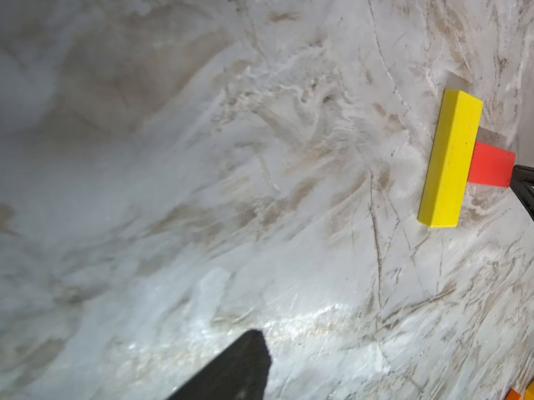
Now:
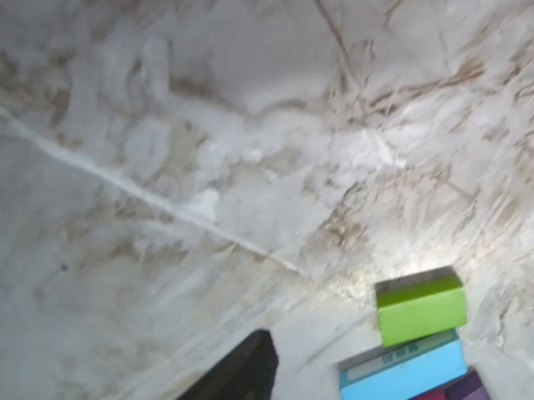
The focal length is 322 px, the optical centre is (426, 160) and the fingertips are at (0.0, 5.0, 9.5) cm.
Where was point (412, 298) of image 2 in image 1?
out of view
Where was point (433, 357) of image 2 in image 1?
out of view
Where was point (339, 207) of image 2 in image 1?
out of view
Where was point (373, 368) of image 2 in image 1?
out of view
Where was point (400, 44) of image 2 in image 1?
[416, 271]
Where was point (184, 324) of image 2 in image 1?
out of view
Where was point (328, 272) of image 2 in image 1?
out of view
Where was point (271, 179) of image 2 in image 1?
out of view
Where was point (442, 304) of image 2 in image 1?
out of view
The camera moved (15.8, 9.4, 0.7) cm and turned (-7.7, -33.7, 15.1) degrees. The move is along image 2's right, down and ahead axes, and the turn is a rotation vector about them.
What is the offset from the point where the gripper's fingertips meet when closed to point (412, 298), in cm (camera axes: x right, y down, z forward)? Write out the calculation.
Same point in image 1: out of view, so can't triangulate
Depth ≈ 21.3 cm
Right of the camera ≈ -0.9 cm
Down from the camera ≈ 8.5 cm
From the fingertips = (right, down, depth) - fingertips = (-0.9, 8.5, 21.3) - (0.0, 5.0, 9.5) = (-0.9, 3.5, 11.8) cm
Between the fingers? no
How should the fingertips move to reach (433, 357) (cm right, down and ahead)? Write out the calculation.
Same point in image 1: out of view, so can't triangulate
Depth ≈ 22.4 cm
Right of the camera ≈ 0.4 cm
Down from the camera ≈ 12.8 cm
From the fingertips = (right, down, depth) - fingertips = (0.4, 12.8, 22.4) - (0.0, 5.0, 9.5) = (0.4, 7.8, 12.9) cm
Between the fingers? no
